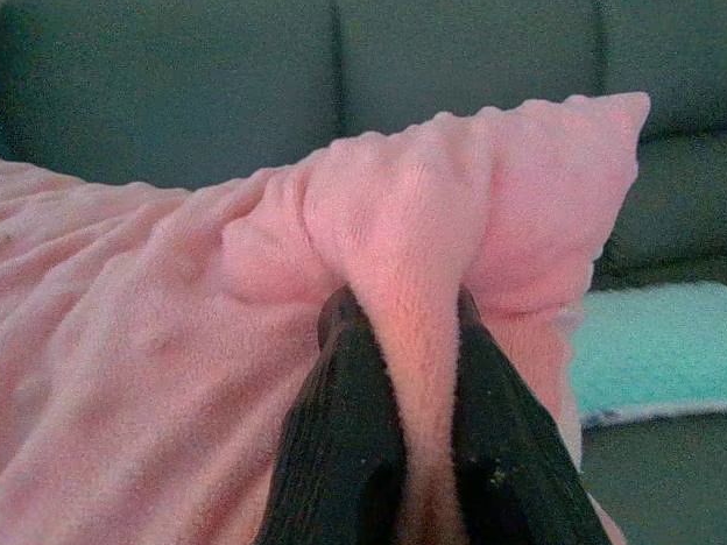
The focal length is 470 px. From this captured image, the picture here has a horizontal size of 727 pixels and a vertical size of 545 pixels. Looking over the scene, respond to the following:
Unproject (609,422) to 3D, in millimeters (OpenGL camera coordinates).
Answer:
(267, -162, -508)

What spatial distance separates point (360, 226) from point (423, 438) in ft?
0.138

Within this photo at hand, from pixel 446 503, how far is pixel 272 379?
0.044 metres

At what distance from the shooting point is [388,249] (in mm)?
80

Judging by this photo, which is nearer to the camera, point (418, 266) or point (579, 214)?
point (418, 266)

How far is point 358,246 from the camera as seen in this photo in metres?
0.087

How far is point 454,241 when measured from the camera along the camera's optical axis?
8.7 cm

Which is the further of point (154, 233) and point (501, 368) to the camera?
point (154, 233)

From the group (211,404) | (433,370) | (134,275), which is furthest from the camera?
(134,275)

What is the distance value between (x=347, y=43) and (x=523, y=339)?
2.348ft

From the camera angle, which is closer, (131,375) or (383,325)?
(383,325)

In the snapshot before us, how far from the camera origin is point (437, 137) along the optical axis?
0.117 meters

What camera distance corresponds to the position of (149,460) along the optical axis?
80 millimetres

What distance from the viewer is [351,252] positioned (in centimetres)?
8.8

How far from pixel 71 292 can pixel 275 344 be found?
64 millimetres

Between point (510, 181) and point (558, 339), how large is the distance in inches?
1.63

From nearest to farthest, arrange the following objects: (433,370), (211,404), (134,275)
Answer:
(433,370) → (211,404) → (134,275)

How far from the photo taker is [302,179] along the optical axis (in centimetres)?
12.1

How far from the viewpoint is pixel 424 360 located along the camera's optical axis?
2.66 inches

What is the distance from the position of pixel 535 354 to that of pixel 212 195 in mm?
102

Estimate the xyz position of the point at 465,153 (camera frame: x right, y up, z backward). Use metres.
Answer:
(0.025, 0.029, -0.114)

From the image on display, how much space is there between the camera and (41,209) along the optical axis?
0.530 feet

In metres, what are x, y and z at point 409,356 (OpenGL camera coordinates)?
(0.007, -0.012, -0.068)
